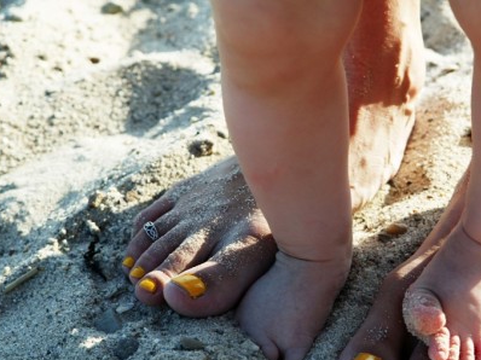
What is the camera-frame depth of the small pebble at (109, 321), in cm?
197.2
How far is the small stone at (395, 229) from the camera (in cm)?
222.3
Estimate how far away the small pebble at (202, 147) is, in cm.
251.8
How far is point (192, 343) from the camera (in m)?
1.83
